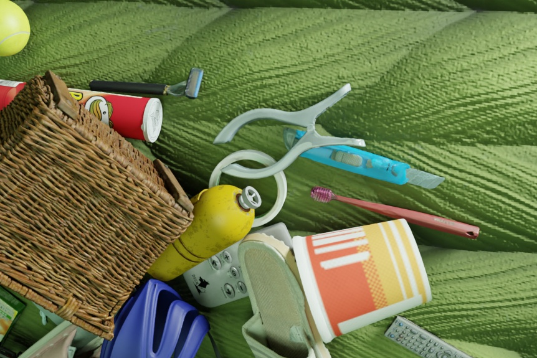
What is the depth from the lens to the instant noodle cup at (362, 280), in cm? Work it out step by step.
Edges: (304, 292), (420, 252)
Actual size across the line of sight: about 13.7 cm
Apparent size = sqrt((420 - 304)^2 + (292 - 252)^2) = 123 px
Focal length: about 570 px
Distance from the camera = focal length * actual size / apparent size = 570 * 13.7 / 123 = 63.5 cm
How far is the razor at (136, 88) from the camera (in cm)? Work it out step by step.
Edges: (89, 83), (200, 83)
Actual size across the line of sight: about 13.3 cm
Apparent size = 200 - 89 = 111 px
Distance from the camera = focal length * actual size / apparent size = 570 * 13.3 / 111 = 68.3 cm
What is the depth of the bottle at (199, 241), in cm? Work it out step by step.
Edges: (147, 270), (260, 202)
Actual size across the line of sight: about 15.6 cm
Apparent size = sqrt((260 - 147)^2 + (270 - 202)^2) = 132 px
Distance from the camera = focal length * actual size / apparent size = 570 * 15.6 / 132 = 67.4 cm
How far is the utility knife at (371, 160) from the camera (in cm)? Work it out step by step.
Edges: (282, 136), (439, 184)
Actual size across the line of sight: about 18.6 cm
Apparent size = sqrt((439 - 282)^2 + (184 - 136)^2) = 164 px
Distance from the camera = focal length * actual size / apparent size = 570 * 18.6 / 164 = 64.6 cm
